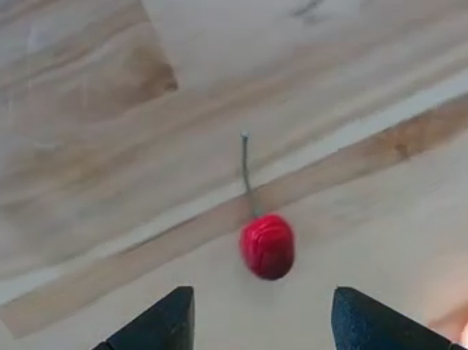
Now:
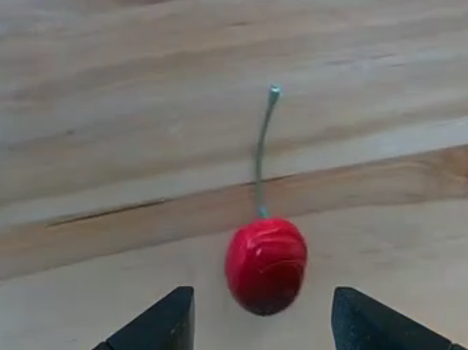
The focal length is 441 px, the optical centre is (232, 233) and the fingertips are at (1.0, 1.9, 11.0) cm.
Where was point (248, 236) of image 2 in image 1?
[251, 231]
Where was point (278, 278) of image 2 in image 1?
[279, 253]
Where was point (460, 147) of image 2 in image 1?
[384, 130]
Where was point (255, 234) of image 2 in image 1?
[255, 229]
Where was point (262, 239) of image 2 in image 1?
[260, 231]
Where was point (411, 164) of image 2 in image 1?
[353, 151]
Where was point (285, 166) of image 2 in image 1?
[266, 176]
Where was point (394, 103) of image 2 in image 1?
[329, 114]
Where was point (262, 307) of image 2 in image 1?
[270, 275]
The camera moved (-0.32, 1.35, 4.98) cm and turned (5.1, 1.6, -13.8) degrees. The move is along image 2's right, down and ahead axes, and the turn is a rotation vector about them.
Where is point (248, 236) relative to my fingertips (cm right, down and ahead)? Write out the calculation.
Same point in image 1: (251, 231)
Lens distortion: small
Without the rotation = (251, 231) rotated by (-5.1, -1.6, 13.8) degrees = (234, 273)
Parallax in y = 273 − 236 = 37 px
Pixels from centre = 273 − 233 = 40 px
Depth = (focal length × move down − pixels from centre × move ahead) ÷ parallax = (441 × 1.35 − 40 × 4.98) ÷ 37 = (595.35 − 199.2) ÷ 37 = 396.15 ÷ 37 = 10.7 cm
Right of the camera = (x − centre x) × depth ÷ focal length = (248 − 232) × 10.7 ÷ 441 = 0.4 cm
Down from the camera = (y − centre y) × depth ÷ focal length = (236 − 233) × 10.7 ÷ 441 = 0.1 cm
From the fingertips = (right, down, depth) − fingertips = (0.4, 0.1, 10.7) − (1.0, 1.9, 11.0) = (-0.6, -1.8, -0.3) cm
Would closing now pinch that exact spot? maybe
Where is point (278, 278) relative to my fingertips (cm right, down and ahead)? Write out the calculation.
Same point in image 1: (279, 253)
Lens distortion: small
Without the rotation = (279, 253) rotated by (-5.1, -1.6, 13.8) degrees = (256, 301)
Parallax in y = 301 − 278 = 23 px
Pixels from centre = 301 − 233 = 68 px
Depth = (focal length × move down − pixels from centre × move ahead) ÷ parallax = (441 × 1.35 − 68 × 4.98) ÷ 23 = (595.35 − 338.64) ÷ 23 = 256.71 ÷ 23 = 11.2 cm
Right of the camera = (x − centre x) × depth ÷ focal length = (278 − 232) × 11.2 ÷ 441 = 1.2 cm
Down from the camera = (y − centre y) × depth ÷ focal length = (278 − 233) × 11.2 ÷ 441 = 1.1 cm
From the fingertips = (right, down, depth) − fingertips = (1.2, 1.1, 11.2) − (1.0, 1.9, 11.0) = (0.2, -0.8, 0.2) cm
Would closing now pinch that exact spot? yes
